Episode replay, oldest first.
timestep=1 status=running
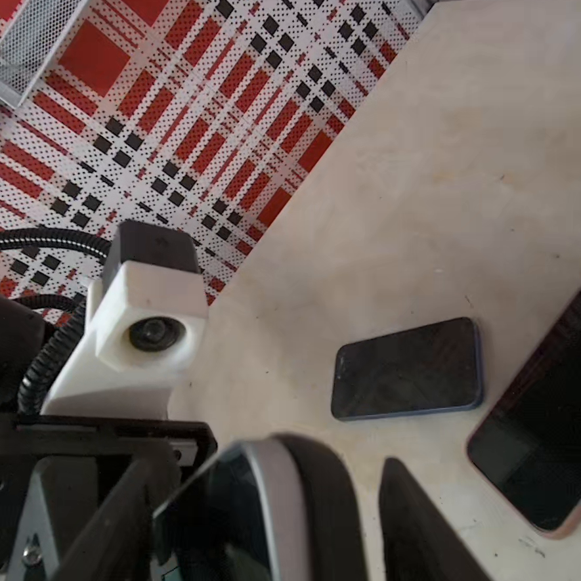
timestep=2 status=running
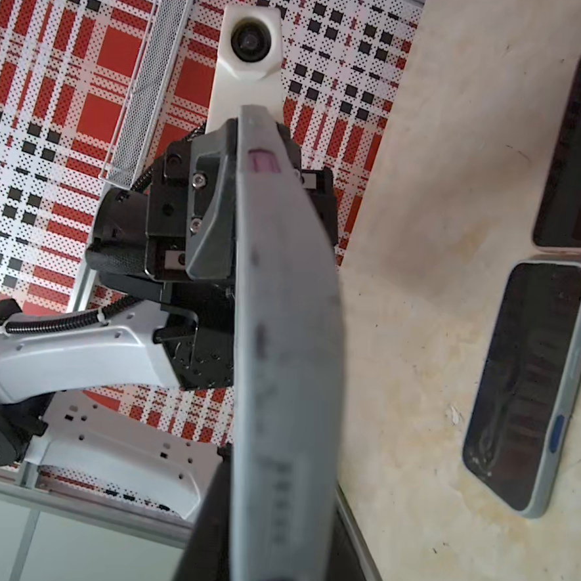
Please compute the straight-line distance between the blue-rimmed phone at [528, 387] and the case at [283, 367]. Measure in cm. I'd say 29.8 centimetres.
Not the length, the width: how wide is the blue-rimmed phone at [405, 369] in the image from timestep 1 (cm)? The blue-rimmed phone at [405, 369] in the image from timestep 1: about 7.1 centimetres.
